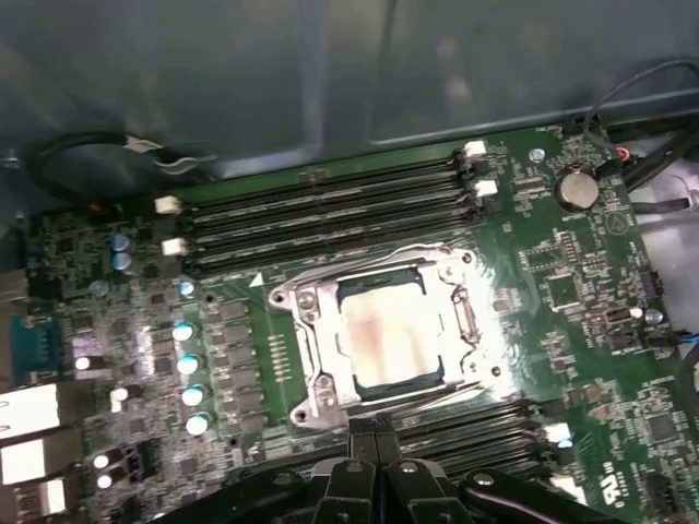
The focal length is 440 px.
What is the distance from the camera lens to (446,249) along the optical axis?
21.3 centimetres

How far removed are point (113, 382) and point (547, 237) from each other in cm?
22.2

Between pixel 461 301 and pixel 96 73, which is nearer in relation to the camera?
pixel 96 73

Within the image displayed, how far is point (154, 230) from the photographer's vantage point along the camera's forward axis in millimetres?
210

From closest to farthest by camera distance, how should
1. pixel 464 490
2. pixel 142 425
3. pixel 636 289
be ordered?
pixel 464 490
pixel 142 425
pixel 636 289

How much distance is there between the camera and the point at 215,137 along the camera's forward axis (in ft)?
0.597

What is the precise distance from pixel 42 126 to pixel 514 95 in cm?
19.1

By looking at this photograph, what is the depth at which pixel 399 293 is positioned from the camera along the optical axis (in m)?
0.203

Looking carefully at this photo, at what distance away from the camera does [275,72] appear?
14.8 centimetres

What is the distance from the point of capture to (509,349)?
0.210 m

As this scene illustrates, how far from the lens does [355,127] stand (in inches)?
7.73

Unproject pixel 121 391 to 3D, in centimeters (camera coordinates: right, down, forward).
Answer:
(-9.6, 5.3, 18.4)

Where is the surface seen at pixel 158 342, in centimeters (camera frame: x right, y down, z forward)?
(-8.7, 3.5, 20.0)

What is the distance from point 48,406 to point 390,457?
5.30 inches

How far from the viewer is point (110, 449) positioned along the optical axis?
19.0 centimetres

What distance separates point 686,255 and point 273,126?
0.768ft

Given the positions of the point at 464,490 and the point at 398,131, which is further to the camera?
the point at 398,131

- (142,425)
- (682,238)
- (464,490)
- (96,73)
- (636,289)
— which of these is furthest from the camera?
(682,238)

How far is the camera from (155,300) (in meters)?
0.202

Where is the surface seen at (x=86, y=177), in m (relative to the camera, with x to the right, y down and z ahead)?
(-0.111, -0.038, 0.182)

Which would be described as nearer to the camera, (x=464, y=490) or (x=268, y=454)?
(x=464, y=490)

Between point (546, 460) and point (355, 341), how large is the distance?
0.099m

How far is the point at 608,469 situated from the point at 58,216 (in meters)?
0.290
